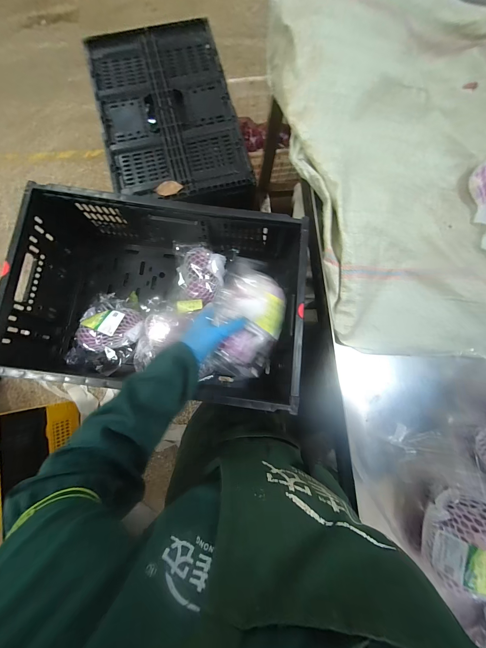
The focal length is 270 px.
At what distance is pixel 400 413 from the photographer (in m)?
0.54

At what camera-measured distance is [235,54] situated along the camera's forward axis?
1.73m

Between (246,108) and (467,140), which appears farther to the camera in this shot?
(246,108)

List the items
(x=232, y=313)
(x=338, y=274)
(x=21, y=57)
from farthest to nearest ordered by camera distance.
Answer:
(x=21, y=57)
(x=338, y=274)
(x=232, y=313)

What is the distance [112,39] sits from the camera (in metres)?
0.82

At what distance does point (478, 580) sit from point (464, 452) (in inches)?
7.28

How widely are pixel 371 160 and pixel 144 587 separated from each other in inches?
29.55

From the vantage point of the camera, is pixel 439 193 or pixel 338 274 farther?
pixel 439 193

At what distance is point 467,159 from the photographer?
61.5 centimetres

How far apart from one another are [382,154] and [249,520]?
2.379 feet

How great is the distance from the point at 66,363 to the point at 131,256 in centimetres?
33.1

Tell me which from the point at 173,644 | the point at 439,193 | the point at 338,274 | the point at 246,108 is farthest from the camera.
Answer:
the point at 246,108

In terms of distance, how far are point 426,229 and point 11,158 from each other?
199.9cm

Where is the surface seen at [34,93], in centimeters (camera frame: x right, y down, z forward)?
(-121.4, -134.3, 155.3)

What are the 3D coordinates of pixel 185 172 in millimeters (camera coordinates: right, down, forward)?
(-162, -428, 754)

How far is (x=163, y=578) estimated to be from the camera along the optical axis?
174 mm

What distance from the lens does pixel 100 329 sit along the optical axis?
0.64 meters

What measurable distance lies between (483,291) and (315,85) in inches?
22.15

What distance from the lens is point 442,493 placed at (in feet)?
1.56

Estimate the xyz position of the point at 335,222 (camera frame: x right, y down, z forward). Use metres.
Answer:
(0.179, -0.197, 0.515)

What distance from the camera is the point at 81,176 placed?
1.48m

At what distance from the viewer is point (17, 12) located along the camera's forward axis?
1.61m
